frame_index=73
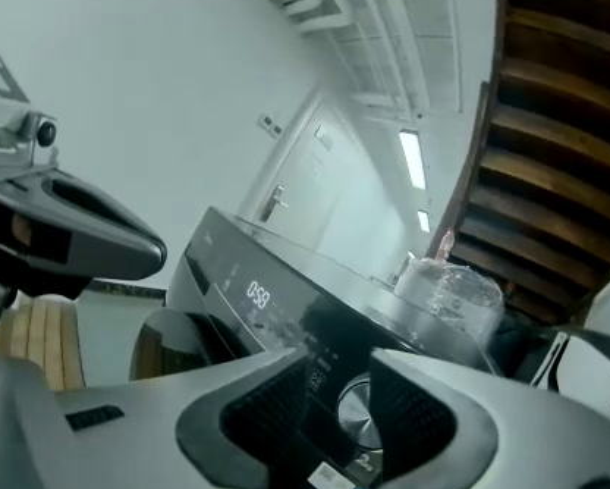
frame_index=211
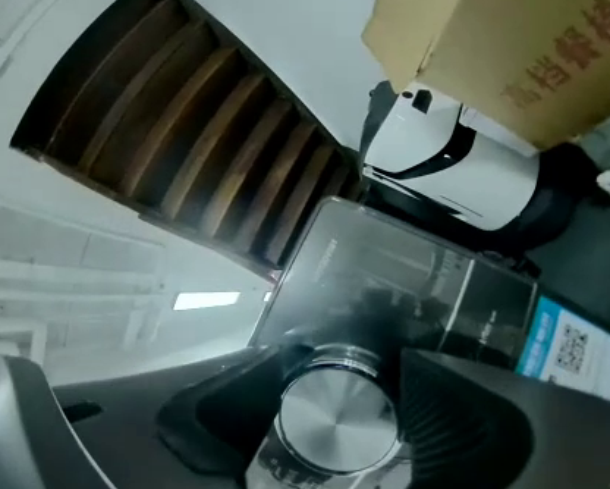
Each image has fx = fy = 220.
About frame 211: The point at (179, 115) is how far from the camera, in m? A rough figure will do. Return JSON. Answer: {"answer_m": 1.1}
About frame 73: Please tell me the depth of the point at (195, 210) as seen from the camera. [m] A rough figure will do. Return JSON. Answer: {"answer_m": 1.4}
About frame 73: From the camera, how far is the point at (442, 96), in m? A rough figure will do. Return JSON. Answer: {"answer_m": 1.5}
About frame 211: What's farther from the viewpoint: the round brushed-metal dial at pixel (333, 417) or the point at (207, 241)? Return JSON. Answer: {"answer": "point at (207, 241)"}
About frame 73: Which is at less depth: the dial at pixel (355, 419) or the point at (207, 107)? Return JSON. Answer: {"answer": "dial at pixel (355, 419)"}
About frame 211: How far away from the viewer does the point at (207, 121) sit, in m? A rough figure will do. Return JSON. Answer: {"answer_m": 1.3}
